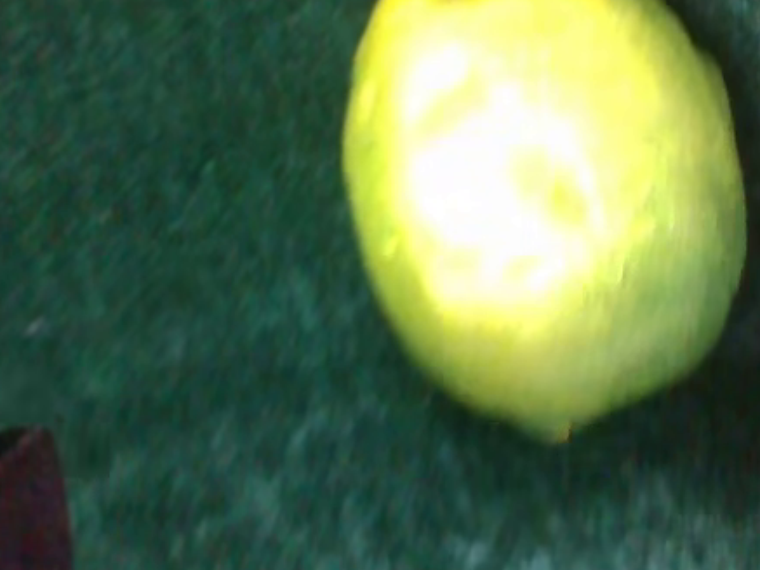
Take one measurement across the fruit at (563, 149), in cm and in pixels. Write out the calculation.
Actual size ≈ 6.1 cm
Opposite edges: (362, 253), (718, 69)
Size in pixels = sqrt((718 - 362)^2 + (253 - 69)^2) = 401 px
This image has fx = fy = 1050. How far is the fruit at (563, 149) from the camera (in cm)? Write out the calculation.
Distance from the camera = focal length * actual size / size in pixels = 1050 * 6.1 / 401 = 16.0 cm
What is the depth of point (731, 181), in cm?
15.8
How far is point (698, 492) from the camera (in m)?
0.222
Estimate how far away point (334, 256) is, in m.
0.207
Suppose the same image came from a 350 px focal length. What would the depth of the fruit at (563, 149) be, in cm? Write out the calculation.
Distance from the camera = focal length * actual size / size in pixels = 350 * 6.1 / 401 = 5.3 cm
